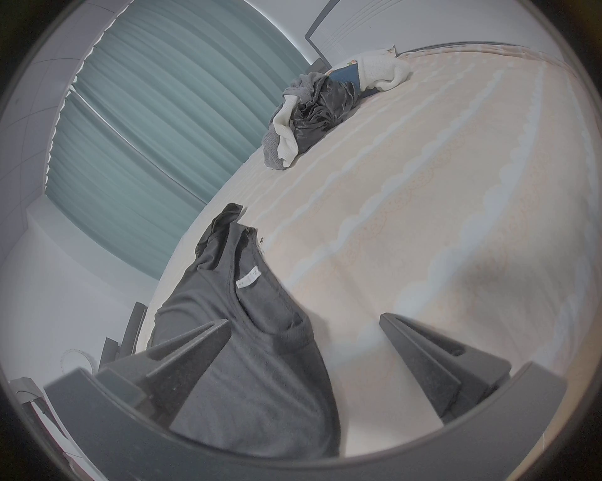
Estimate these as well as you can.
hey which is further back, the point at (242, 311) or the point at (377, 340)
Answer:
The point at (242, 311)
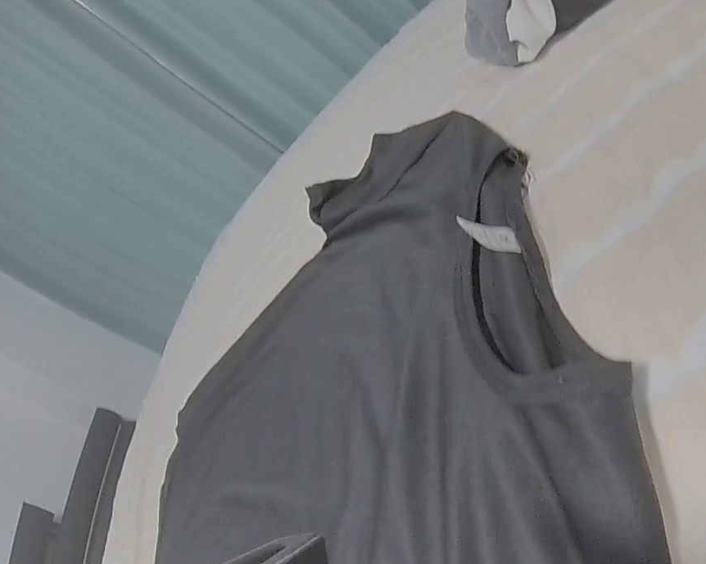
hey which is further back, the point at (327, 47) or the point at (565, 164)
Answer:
The point at (327, 47)
